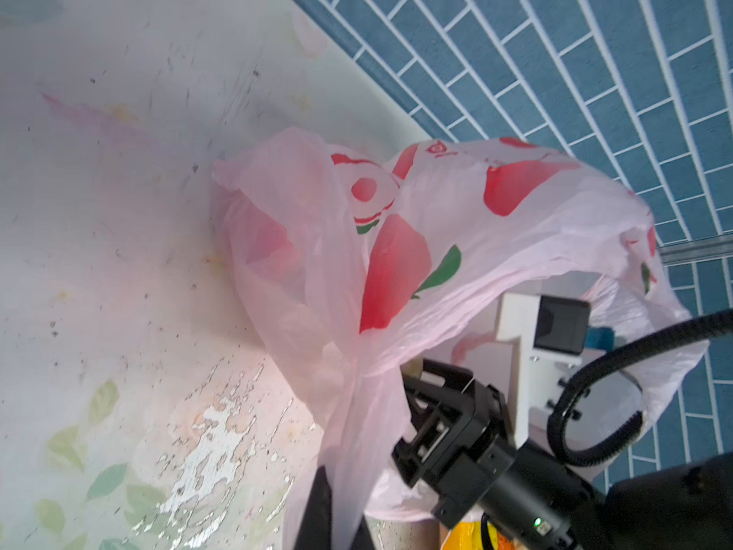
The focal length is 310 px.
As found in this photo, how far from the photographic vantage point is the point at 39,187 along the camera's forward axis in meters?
0.205

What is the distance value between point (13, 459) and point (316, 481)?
249 millimetres

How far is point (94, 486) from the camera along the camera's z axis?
192 mm

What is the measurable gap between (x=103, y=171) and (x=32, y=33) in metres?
0.104

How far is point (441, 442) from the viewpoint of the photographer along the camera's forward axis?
0.568ft

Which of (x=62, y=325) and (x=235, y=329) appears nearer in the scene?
(x=62, y=325)

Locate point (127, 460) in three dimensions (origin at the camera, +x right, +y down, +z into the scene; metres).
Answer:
(-0.185, 0.134, 0.208)

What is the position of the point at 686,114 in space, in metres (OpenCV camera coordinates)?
(0.441, -0.207, 0.510)

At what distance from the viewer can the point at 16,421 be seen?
173 mm

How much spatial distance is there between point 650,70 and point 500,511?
54.2cm

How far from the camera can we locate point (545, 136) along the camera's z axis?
0.569m

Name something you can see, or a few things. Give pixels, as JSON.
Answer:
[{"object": "bag", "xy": [496, 248]}]

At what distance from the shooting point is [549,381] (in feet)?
0.643

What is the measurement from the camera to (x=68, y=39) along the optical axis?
23.7cm

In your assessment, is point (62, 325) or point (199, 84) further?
point (199, 84)

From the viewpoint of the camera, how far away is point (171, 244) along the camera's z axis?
0.258 m

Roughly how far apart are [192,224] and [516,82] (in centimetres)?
48.2

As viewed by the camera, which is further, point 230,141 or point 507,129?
point 507,129
